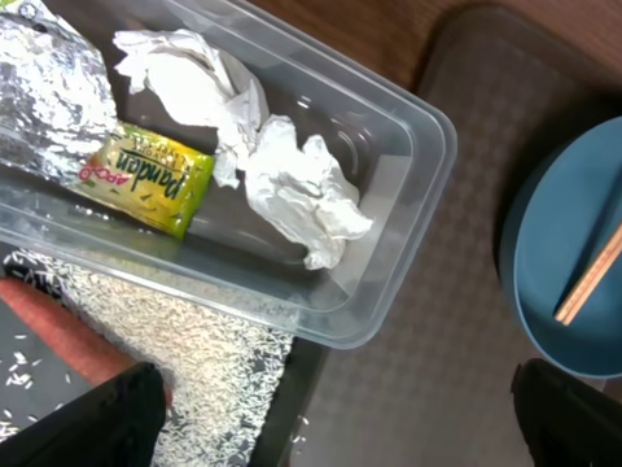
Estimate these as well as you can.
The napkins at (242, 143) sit 9.9 inches from the camera.
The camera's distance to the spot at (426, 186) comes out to 8.5 inches.
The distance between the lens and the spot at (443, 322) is 13.2 inches.
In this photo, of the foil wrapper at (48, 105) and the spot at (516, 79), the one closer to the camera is the foil wrapper at (48, 105).
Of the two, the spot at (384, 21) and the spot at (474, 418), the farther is the spot at (474, 418).
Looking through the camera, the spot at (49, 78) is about 9.5 inches away.
